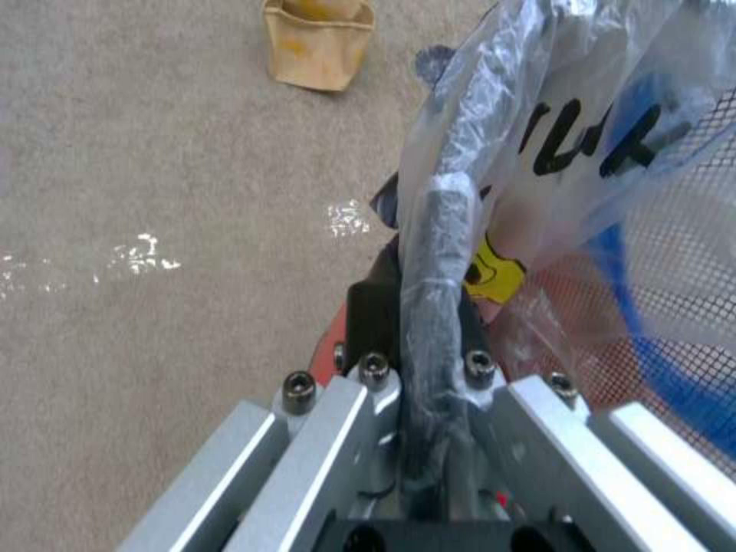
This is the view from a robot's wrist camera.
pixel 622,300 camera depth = 21.4 centimeters.
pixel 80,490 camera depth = 37.2 centimeters.
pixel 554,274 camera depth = 22.1 centimeters.
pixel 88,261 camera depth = 43.3 centimeters.
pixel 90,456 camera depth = 38.2 centimeters.
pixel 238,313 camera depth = 45.4 centimeters.
